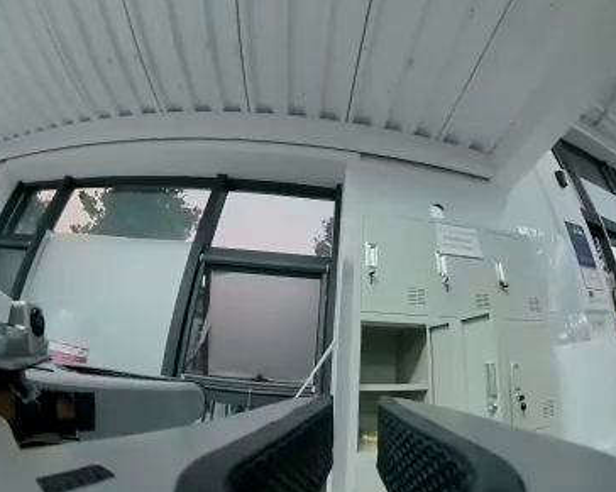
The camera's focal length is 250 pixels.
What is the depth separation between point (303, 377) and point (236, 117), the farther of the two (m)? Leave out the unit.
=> 0.35
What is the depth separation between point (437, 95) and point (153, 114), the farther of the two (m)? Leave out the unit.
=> 0.39
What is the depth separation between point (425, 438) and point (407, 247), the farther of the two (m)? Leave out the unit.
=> 0.87
